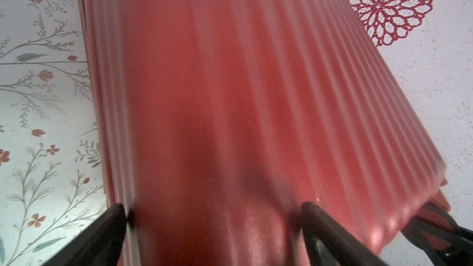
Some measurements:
**How far is the suitcase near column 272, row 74 displaced vertically from the end effector's aim, in the end effector frame in inches?**
Estimate: 2.1 inches up.

**In which direction and by how much should the end effector translate sideways to align with the suitcase in inches?**
About 1.3 inches right, I think.

**how far till the fingertips are even with the suitcase
Answer in inches.**
2.0 inches more.

